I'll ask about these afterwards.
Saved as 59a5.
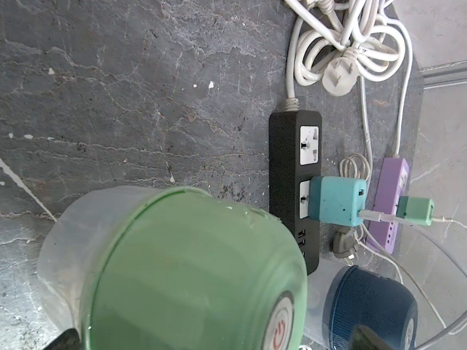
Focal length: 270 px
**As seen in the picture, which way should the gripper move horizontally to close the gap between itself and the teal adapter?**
right

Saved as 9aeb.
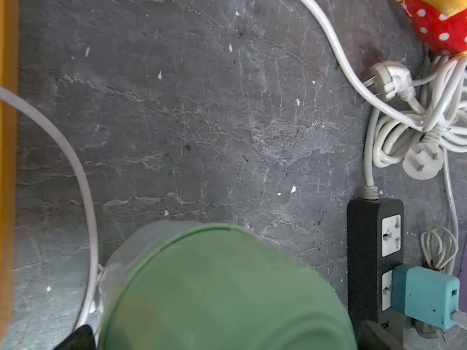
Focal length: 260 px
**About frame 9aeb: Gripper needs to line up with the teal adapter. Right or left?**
right

